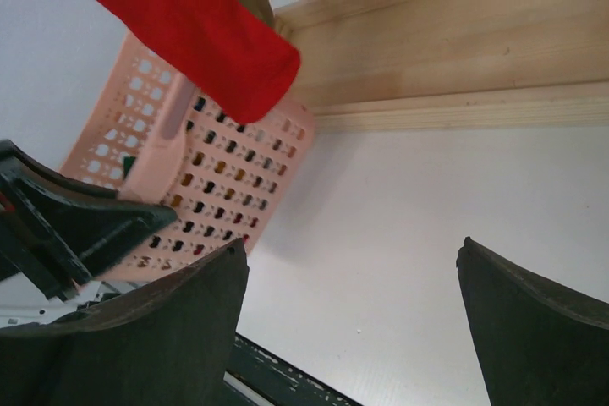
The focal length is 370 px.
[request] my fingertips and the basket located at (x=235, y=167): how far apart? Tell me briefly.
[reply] 236 mm from the fingertips.
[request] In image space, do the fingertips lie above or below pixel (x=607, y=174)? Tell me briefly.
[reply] The fingertips appear below pixel (x=607, y=174) in the picture.
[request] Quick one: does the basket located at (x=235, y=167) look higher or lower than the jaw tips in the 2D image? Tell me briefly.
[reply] In the 2D image, the basket located at (x=235, y=167) appears higher than the jaw tips.
